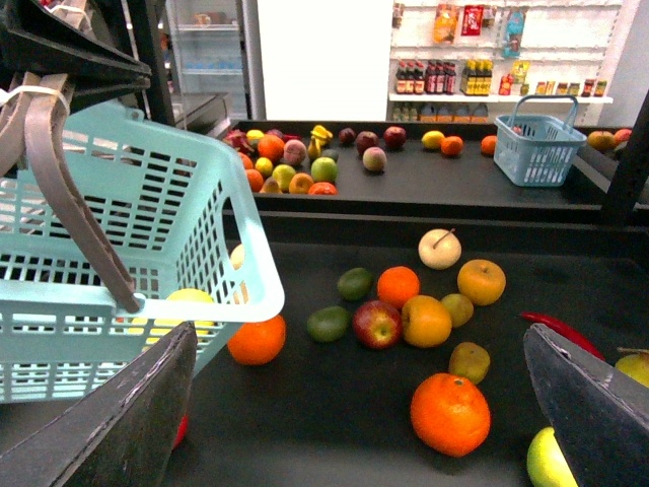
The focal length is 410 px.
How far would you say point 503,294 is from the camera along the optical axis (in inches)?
30.46

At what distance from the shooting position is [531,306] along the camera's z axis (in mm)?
745

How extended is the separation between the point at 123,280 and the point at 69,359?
122mm

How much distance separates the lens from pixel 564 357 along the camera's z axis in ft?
0.280

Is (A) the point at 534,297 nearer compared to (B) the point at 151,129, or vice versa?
(B) the point at 151,129

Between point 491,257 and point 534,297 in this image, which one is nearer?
point 534,297

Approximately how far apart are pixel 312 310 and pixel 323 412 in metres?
0.212

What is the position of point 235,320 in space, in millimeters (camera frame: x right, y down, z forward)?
(-68, 55, 310)

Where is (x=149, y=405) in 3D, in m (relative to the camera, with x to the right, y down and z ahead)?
(-0.034, 0.030, 0.078)

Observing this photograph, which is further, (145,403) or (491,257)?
(491,257)

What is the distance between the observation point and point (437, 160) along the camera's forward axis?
4.674ft

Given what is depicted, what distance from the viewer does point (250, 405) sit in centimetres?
56.8

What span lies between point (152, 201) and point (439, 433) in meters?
0.452

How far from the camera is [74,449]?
61 millimetres

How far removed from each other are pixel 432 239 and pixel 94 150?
0.623m

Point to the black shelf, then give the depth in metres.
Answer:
(305, 407), 0.566 metres

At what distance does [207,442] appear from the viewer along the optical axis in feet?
1.712

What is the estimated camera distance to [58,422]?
6.7 cm
